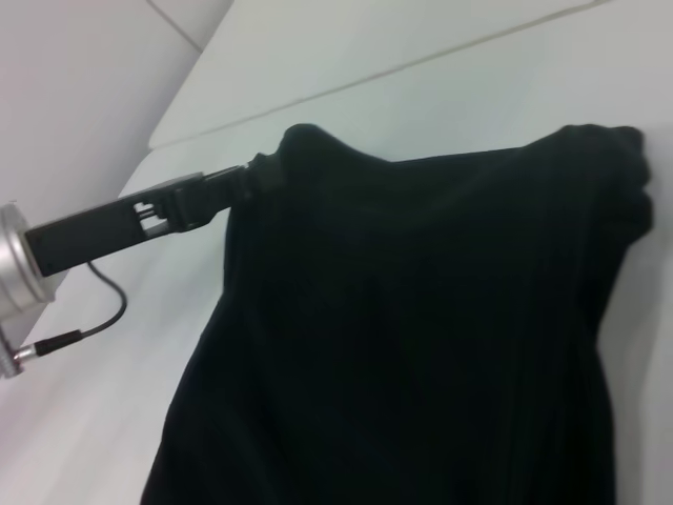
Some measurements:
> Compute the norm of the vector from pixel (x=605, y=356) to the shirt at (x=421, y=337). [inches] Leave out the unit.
3.1
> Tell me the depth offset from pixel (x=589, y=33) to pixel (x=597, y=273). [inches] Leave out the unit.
-3.7
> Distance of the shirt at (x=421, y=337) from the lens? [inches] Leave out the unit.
11.4
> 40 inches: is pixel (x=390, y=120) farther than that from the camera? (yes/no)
No
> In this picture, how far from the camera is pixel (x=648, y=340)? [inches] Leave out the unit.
9.2
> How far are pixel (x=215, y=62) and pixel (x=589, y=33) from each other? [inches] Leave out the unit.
21.7
